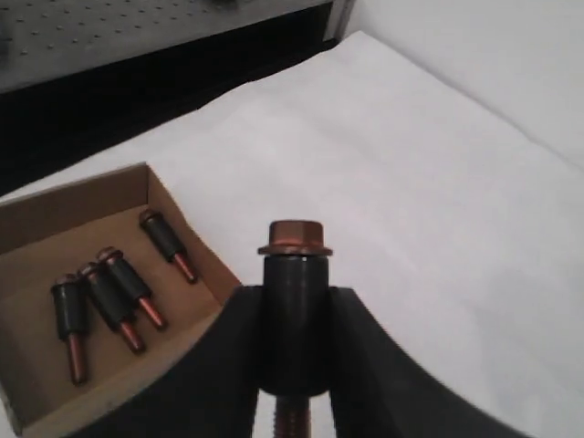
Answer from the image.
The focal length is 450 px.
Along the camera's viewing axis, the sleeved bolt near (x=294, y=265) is 11 cm out.
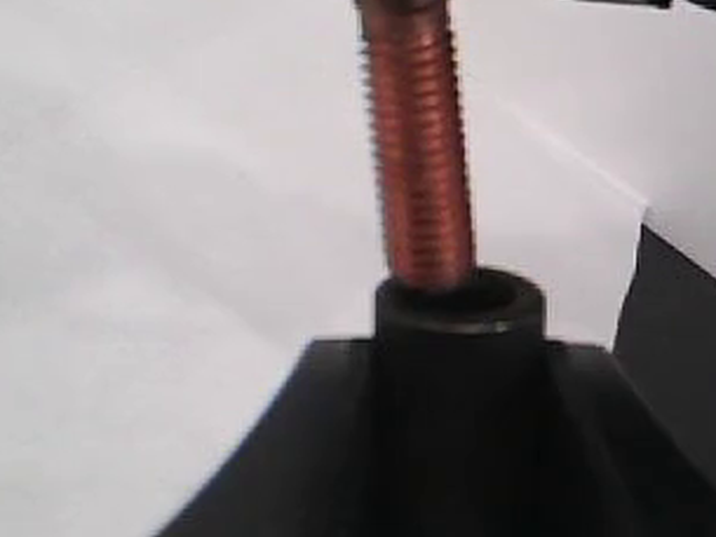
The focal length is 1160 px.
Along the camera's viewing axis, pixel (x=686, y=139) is 72 cm out.
